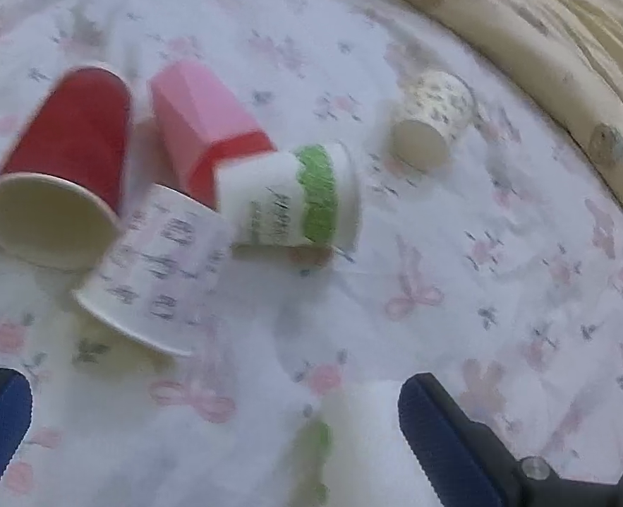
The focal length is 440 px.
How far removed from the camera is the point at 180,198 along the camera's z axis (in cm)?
20.4

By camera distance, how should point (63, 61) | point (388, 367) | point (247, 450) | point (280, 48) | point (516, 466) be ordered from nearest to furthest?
point (516, 466) < point (247, 450) < point (388, 367) < point (63, 61) < point (280, 48)

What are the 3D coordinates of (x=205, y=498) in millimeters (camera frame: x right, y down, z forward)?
(-53, 137, 210)

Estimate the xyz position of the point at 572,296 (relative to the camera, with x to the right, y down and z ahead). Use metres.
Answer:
(0.254, 0.039, 0.361)

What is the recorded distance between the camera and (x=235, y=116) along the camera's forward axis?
0.854 ft

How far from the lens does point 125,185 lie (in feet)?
0.903

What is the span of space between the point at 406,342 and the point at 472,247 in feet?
0.365

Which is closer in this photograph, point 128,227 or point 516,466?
point 516,466

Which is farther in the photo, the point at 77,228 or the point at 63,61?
the point at 63,61

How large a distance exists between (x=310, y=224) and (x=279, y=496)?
162mm

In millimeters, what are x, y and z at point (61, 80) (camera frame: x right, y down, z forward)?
(-163, -120, 242)

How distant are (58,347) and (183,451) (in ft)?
0.312

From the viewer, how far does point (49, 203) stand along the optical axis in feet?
0.636

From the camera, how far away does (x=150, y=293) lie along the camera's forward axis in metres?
0.191

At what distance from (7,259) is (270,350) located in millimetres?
178

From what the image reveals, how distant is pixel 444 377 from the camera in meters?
0.291

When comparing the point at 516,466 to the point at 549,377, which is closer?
the point at 516,466

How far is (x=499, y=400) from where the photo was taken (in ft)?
0.969

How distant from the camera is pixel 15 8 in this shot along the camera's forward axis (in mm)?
303

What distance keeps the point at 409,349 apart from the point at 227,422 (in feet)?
0.437

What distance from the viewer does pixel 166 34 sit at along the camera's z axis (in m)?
0.354

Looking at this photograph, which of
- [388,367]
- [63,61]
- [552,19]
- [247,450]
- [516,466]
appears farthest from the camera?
[552,19]

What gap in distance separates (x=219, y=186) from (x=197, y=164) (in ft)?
0.064
